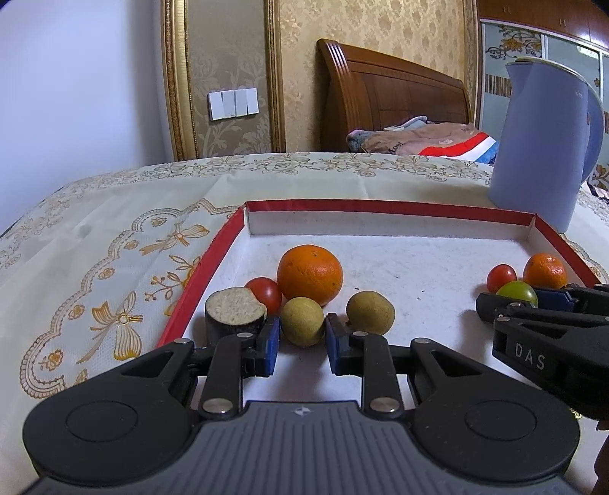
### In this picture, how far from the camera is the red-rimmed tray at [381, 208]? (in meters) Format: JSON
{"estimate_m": 0.253}

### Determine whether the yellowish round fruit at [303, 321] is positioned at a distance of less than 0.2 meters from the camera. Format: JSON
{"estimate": true}

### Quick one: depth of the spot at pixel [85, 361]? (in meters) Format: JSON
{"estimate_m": 0.144}

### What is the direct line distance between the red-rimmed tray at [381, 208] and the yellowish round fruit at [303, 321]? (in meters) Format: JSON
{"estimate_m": 0.147}

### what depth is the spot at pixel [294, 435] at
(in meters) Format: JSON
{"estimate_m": 0.051}

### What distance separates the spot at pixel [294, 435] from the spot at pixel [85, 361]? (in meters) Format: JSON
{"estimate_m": 0.178}

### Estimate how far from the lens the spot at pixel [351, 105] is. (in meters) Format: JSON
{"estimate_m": 1.041}

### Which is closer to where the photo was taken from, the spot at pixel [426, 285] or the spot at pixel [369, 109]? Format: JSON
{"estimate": "spot at pixel [426, 285]"}

